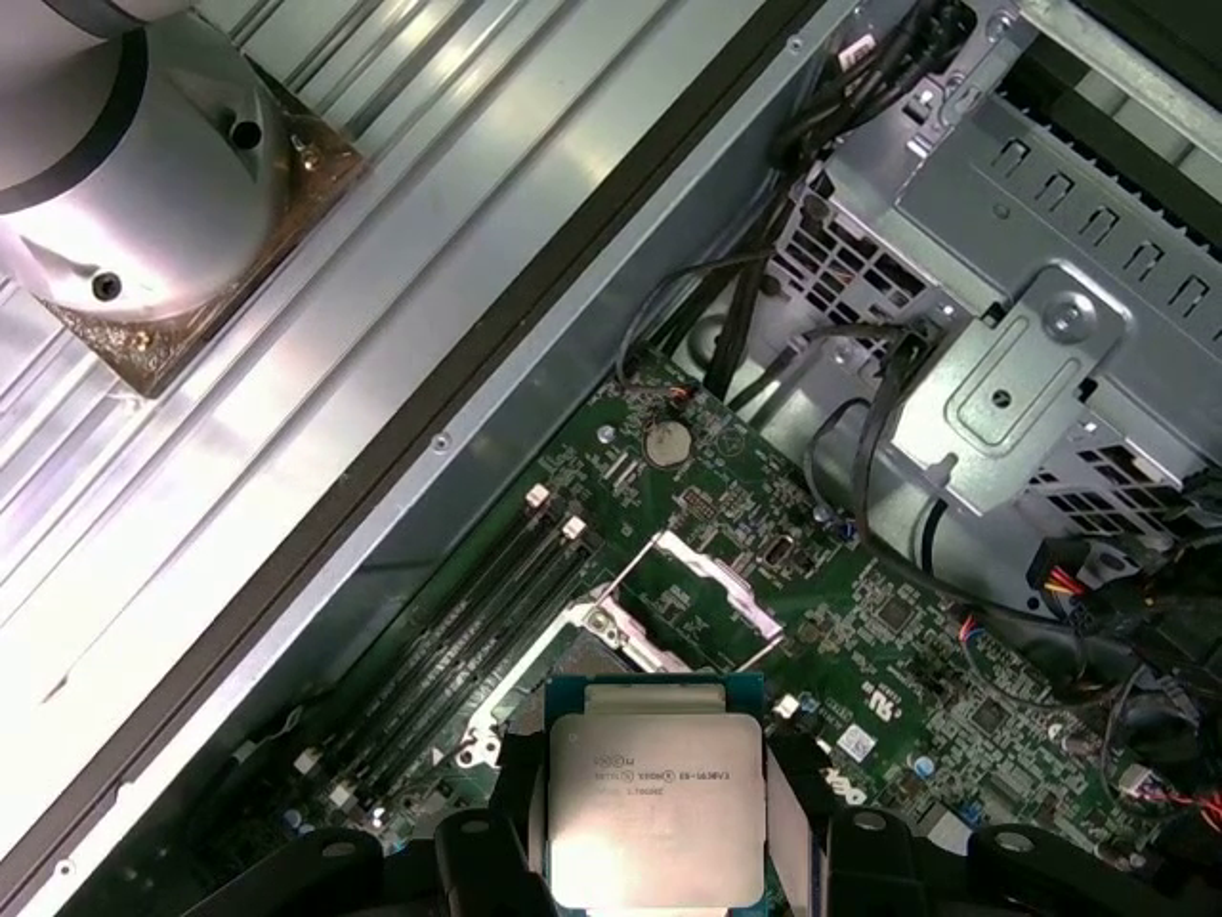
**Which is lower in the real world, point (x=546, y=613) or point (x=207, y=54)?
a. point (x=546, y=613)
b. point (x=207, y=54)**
a

